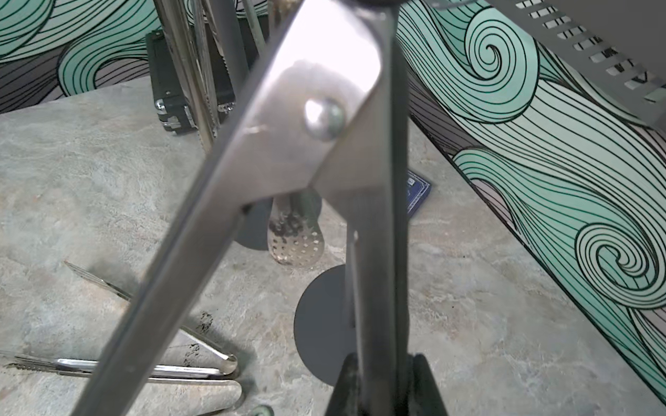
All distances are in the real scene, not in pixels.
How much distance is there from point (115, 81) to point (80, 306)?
45.6 centimetres

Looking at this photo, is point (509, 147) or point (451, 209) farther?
point (451, 209)

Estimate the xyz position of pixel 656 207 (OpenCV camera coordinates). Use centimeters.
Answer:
(35.1, 0.0, 34.0)

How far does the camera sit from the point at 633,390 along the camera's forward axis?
0.415 meters

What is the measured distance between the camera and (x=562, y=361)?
17.20 inches

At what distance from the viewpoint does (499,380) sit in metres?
0.429

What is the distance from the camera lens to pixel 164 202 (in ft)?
1.815

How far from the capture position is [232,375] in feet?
1.428

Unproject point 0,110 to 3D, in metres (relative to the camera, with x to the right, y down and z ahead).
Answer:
(-0.578, -0.165, 0.700)

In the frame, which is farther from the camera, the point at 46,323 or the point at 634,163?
the point at 46,323

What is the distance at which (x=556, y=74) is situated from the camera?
38.7cm

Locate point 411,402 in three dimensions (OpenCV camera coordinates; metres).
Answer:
(0.018, 0.039, 0.080)

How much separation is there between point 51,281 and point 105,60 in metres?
0.409

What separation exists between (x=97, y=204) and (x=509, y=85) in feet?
1.971

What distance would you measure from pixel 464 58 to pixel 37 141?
68.2cm

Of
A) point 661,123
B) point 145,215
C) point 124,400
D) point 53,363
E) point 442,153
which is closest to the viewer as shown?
point 124,400

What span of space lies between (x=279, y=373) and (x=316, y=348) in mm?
48

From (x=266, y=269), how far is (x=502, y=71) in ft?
1.354

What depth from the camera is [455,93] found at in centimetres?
55.1

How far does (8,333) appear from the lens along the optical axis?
0.464 meters

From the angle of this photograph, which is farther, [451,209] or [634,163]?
[451,209]

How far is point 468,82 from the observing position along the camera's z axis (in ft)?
1.694

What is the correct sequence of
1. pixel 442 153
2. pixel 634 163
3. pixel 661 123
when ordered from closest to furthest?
pixel 661 123 < pixel 634 163 < pixel 442 153
